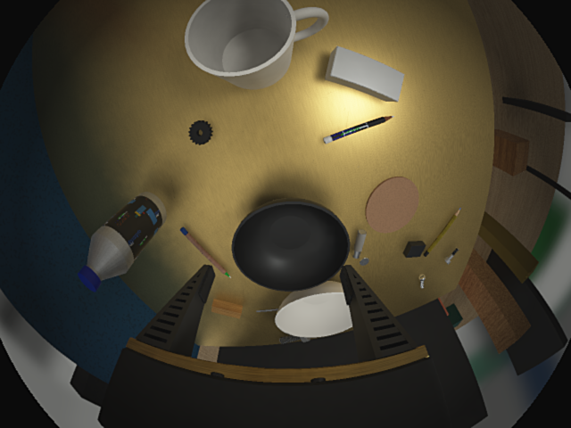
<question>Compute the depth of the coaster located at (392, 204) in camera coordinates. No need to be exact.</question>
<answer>I'd estimate 26 cm.</answer>
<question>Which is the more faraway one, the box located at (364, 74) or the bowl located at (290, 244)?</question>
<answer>It would be the bowl.</answer>
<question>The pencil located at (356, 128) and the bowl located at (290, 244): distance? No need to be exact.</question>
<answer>19 cm</answer>
